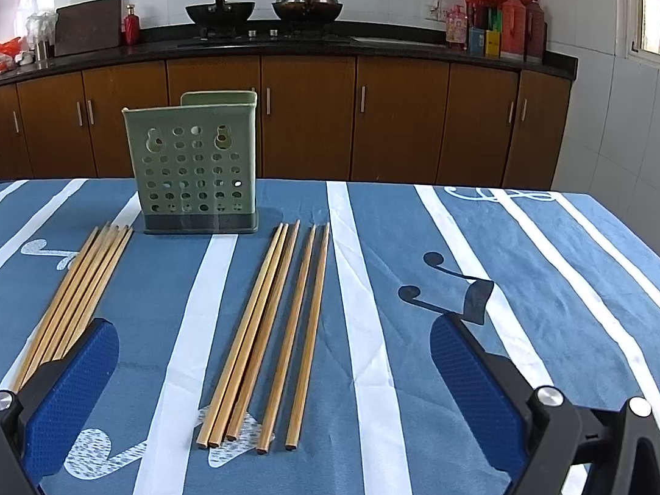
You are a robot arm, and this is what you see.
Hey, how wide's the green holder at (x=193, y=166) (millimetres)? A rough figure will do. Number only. 131
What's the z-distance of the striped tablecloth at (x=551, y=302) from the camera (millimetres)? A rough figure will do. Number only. 295
